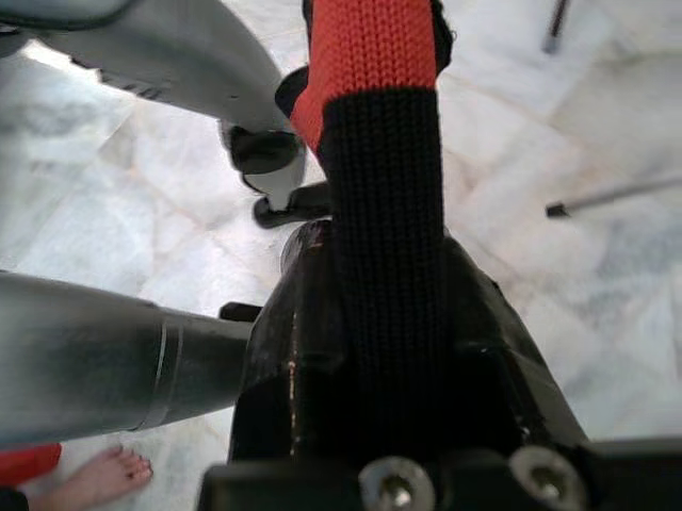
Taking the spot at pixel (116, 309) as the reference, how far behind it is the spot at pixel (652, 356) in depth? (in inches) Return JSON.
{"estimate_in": 18.1}
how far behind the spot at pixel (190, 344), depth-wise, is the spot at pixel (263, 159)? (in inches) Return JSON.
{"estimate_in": 6.2}
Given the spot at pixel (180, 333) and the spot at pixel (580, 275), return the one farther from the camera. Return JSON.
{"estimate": "spot at pixel (580, 275)"}
